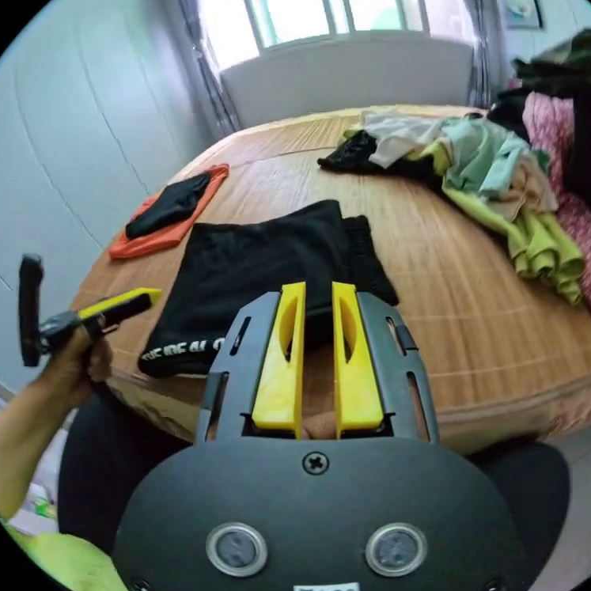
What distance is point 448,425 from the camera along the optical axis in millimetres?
158

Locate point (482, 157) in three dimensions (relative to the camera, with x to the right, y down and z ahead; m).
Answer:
(0.369, -0.282, 0.288)

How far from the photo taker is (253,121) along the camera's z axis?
1852 mm

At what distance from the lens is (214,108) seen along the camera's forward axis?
5.554ft

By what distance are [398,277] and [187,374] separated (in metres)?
0.303

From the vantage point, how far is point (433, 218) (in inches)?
13.22

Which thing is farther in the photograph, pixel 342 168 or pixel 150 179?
pixel 150 179

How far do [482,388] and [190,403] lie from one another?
0.341 meters

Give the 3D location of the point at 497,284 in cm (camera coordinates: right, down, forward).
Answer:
(27.6, -1.5, 22.2)

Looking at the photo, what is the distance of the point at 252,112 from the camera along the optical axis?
1.774 metres

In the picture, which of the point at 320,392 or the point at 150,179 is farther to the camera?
the point at 150,179

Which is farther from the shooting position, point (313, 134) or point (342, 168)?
point (313, 134)

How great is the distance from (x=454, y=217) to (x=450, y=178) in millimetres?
101

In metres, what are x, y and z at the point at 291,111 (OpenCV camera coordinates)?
(-0.083, -1.760, 1.686)

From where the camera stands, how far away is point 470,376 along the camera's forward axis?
0.174 metres

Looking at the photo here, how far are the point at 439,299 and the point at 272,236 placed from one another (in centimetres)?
27.1

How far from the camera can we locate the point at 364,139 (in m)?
0.494

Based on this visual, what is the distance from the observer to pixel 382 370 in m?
0.070

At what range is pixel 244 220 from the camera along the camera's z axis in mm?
480

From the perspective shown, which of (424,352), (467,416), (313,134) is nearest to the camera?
(467,416)

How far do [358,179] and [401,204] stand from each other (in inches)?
6.21

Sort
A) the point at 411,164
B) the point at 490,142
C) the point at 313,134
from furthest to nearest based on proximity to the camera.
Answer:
the point at 313,134 → the point at 411,164 → the point at 490,142

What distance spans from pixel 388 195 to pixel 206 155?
118.3cm
